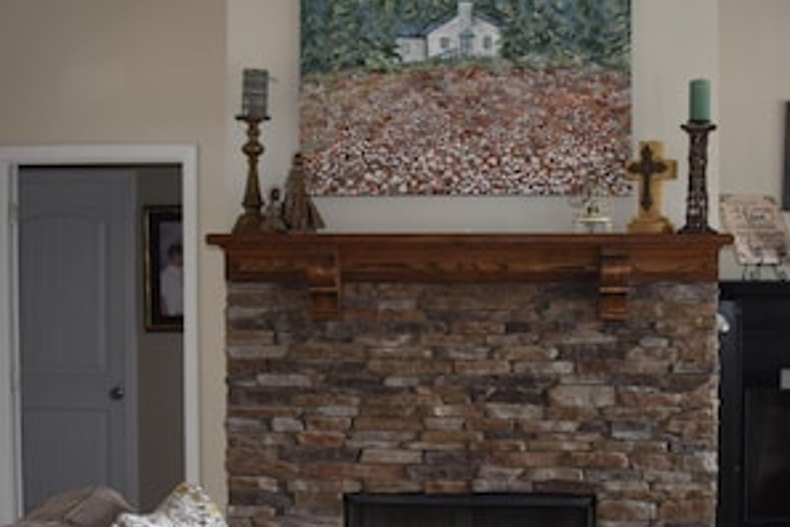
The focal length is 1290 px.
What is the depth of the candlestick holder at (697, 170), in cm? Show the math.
Edges: (698, 120), (698, 233)
Real size ≈ 38.0 cm
Apparent size = 233 − 120 = 113 px
Depth = focal length × real size / apparent size = 1290 × 38.0 / 113 = 433.8 cm
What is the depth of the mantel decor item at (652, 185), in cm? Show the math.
Edges: (652, 140), (652, 233)
Real size ≈ 31.0 cm
Apparent size = 233 − 140 = 93 px
Depth = focal length × real size / apparent size = 1290 × 31.0 / 93 = 430.0 cm
